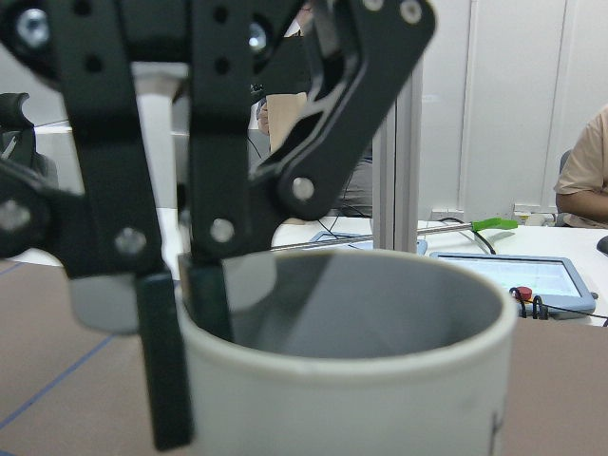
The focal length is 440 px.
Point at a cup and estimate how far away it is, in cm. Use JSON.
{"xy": [372, 351], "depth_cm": 15.4}
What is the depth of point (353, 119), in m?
0.109
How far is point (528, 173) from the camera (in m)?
2.345
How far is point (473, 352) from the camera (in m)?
0.087
